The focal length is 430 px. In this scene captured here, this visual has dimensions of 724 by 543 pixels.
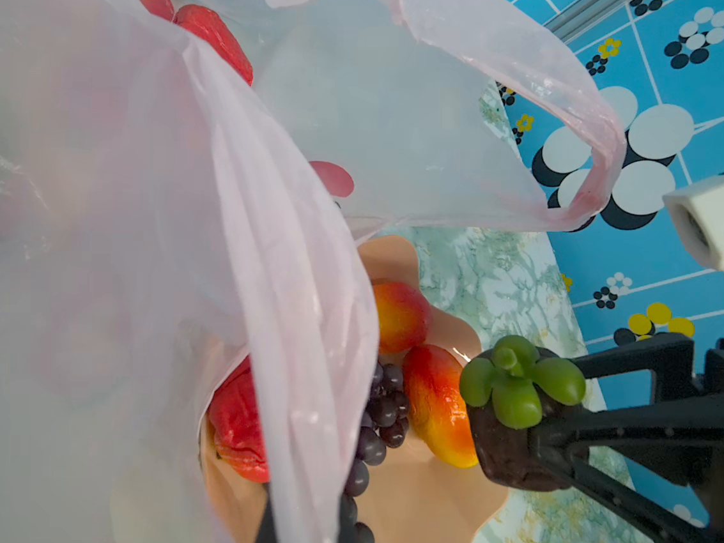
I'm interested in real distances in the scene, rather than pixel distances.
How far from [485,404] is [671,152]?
2.157 ft

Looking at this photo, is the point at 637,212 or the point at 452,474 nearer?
the point at 452,474

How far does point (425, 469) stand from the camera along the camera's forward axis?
1.177 ft

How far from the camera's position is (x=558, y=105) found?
16.4 cm

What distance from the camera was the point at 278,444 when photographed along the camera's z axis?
0.249 ft

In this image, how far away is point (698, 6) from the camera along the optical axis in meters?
0.662

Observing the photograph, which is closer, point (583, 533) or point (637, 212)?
point (583, 533)

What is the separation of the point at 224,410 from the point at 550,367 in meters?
0.150

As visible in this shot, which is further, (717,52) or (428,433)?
(717,52)

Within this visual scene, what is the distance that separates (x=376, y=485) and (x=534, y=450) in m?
0.167

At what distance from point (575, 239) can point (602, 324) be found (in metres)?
0.131

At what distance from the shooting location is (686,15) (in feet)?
2.199

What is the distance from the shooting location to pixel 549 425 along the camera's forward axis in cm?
19.7

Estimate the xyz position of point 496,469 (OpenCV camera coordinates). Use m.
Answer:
(0.058, 0.082, 0.216)

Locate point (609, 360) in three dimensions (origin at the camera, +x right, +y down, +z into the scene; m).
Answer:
(0.122, 0.040, 0.243)

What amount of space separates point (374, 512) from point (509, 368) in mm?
178

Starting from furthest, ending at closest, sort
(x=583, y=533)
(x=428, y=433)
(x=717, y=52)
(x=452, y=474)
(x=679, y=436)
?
1. (x=717, y=52)
2. (x=583, y=533)
3. (x=452, y=474)
4. (x=428, y=433)
5. (x=679, y=436)

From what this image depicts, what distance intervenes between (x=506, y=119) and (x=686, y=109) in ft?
0.790

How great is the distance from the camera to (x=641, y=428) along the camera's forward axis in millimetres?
185

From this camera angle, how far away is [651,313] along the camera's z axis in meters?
0.707

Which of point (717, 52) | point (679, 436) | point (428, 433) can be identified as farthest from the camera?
point (717, 52)

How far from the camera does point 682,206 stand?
0.629 feet

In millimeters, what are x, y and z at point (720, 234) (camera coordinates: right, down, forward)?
(134, -15, 183)
